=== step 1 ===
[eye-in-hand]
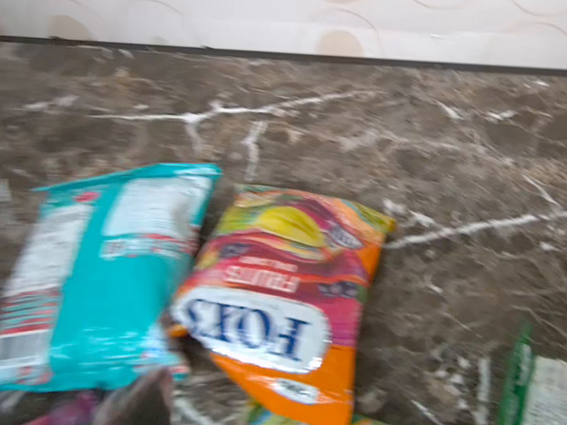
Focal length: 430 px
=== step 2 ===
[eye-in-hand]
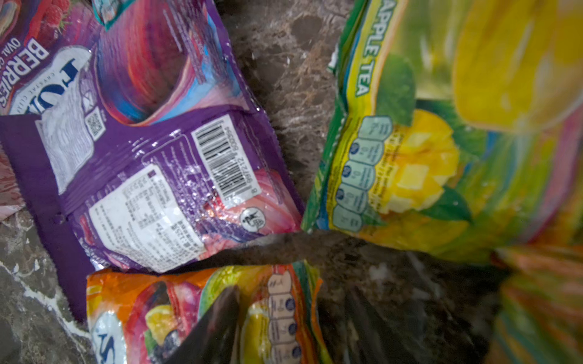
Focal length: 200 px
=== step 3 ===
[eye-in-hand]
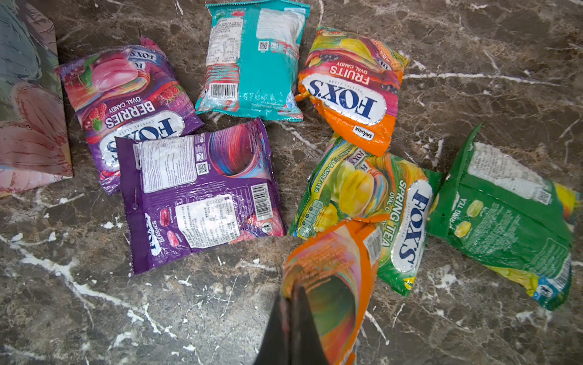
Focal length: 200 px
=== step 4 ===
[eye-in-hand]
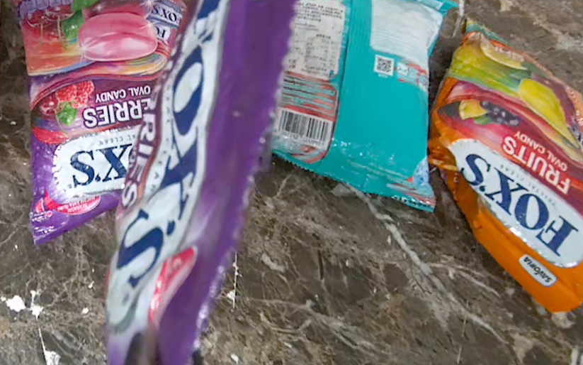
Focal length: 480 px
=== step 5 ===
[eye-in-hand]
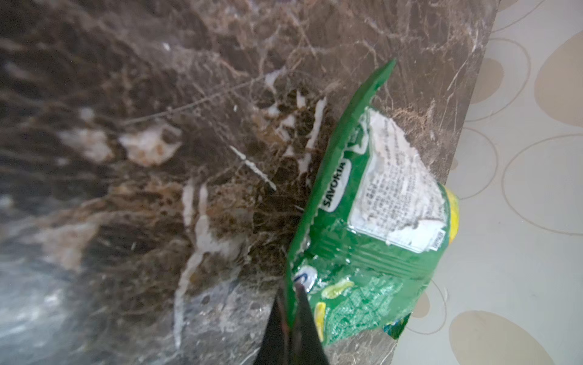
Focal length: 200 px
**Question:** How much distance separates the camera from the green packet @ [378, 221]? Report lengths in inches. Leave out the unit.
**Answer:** 3.6

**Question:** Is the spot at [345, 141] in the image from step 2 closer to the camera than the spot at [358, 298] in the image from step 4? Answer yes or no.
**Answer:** yes

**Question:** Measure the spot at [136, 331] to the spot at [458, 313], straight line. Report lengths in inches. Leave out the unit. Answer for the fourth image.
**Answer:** 11.8

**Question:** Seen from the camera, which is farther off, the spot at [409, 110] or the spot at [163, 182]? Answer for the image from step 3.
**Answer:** spot at [409, 110]

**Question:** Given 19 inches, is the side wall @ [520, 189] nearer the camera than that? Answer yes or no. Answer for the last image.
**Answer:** yes

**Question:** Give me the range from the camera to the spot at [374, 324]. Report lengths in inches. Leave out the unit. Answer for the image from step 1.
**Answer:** 11.7

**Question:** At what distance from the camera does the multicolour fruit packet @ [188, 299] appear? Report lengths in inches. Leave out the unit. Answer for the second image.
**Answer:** 4.1

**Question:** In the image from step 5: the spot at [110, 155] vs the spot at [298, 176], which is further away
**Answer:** spot at [298, 176]

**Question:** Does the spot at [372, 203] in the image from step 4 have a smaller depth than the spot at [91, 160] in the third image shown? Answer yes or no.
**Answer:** no

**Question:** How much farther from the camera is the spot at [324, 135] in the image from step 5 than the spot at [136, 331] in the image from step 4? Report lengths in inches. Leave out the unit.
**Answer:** 0.8

